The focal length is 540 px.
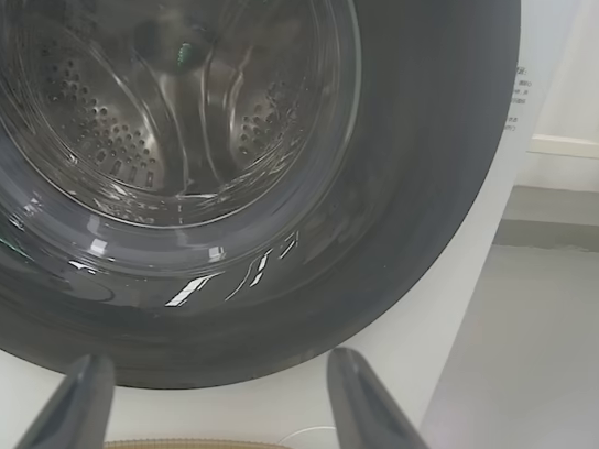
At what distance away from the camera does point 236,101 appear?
434 mm

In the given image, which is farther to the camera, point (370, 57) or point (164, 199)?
point (164, 199)

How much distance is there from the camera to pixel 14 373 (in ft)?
1.512

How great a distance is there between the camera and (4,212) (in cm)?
39.7

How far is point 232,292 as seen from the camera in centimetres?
42.4

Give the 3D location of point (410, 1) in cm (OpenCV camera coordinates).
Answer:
(6.5, -13.2, 34.6)

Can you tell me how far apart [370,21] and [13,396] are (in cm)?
43.6

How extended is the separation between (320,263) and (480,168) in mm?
127

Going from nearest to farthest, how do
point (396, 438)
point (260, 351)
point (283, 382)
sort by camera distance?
point (396, 438) → point (260, 351) → point (283, 382)

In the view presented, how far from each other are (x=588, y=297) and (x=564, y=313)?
0.359 feet

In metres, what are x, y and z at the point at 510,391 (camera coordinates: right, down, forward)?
(0.317, 0.254, 0.846)

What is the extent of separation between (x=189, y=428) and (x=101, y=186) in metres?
0.253

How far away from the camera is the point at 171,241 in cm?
45.8

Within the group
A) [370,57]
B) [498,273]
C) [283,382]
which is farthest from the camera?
[498,273]

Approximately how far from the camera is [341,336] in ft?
1.445

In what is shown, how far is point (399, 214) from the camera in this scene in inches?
15.78

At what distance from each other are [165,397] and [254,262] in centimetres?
17.7

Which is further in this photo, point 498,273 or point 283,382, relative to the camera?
point 498,273

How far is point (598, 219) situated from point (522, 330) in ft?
1.790

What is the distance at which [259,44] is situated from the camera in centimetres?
40.6

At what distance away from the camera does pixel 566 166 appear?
5.127 ft

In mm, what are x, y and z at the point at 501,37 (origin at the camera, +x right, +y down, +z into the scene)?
(118, -109, 347)

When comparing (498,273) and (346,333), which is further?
(498,273)
